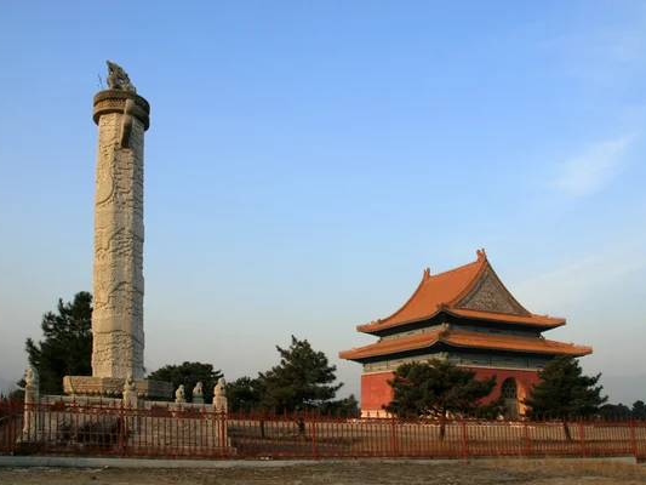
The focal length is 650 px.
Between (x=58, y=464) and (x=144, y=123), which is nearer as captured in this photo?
(x=58, y=464)

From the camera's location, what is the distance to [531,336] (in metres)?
30.4

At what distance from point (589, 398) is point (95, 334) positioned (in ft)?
46.3

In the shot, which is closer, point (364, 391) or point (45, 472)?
point (45, 472)

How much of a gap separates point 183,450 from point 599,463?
779cm

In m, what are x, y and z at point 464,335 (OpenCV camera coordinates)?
(5.99, 3.92, 27.60)

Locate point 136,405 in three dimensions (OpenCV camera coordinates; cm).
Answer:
(-310, 271, 1072)

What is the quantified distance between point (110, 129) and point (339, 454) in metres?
7.52

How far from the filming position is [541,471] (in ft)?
35.5

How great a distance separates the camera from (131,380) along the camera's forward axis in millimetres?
11486

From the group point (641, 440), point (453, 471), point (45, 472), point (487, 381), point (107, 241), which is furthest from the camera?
point (487, 381)

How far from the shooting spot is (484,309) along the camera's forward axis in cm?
2929

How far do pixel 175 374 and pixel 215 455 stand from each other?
20687 millimetres

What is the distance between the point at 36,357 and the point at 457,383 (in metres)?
13.9

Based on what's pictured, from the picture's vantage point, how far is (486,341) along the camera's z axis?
27.6m

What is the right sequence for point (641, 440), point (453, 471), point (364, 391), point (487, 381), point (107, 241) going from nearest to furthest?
point (453, 471) < point (107, 241) < point (641, 440) < point (487, 381) < point (364, 391)

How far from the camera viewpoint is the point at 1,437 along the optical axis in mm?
9586

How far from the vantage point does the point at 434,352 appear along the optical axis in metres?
27.3

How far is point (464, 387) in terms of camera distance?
1704 cm

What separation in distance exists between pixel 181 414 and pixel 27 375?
7.65ft

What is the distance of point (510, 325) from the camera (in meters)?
29.6

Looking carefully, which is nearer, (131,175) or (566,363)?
(131,175)

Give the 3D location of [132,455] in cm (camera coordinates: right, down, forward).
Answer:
(-265, 296, 899)
